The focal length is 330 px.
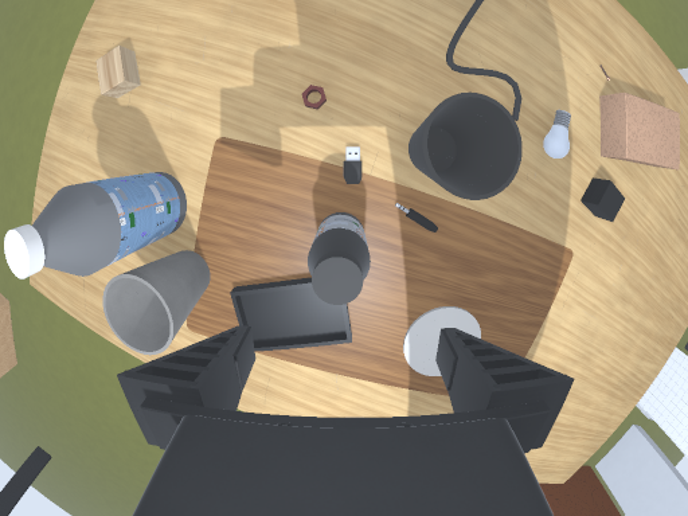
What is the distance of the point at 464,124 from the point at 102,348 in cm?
166.9

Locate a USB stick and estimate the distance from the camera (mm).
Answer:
(352,165), 277 mm

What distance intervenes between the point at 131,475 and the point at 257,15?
2.514 meters

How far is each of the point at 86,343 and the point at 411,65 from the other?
5.675ft

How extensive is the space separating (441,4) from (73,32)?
1.519m

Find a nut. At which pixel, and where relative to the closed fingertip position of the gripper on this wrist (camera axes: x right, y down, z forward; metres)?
[311,90], offset (-0.029, -0.185, 0.117)

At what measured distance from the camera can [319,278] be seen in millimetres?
190

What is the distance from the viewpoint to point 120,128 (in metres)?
0.273

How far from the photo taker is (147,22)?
0.783ft

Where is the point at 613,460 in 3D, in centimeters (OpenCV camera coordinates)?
(183.3, 137.6, 139.5)

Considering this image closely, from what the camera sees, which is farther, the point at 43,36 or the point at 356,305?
the point at 43,36

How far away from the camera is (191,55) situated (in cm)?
25.4

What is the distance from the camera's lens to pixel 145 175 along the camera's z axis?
0.829ft

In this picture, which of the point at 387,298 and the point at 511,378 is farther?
the point at 387,298

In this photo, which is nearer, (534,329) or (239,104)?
(239,104)

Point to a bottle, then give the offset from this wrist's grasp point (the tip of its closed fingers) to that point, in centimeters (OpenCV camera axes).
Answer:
(337,265), offset (-0.4, -3.5, 4.4)

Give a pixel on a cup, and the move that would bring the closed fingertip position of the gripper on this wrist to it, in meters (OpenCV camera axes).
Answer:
[468,147], offset (0.104, -0.133, 0.110)

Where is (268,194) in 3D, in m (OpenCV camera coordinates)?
(-0.070, -0.059, 0.294)

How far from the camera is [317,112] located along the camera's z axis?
0.895ft

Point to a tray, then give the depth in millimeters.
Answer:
(289, 316), 327 millimeters

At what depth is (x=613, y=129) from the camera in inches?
9.64

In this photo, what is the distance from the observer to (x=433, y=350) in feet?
1.105

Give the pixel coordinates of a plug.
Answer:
(418, 218)
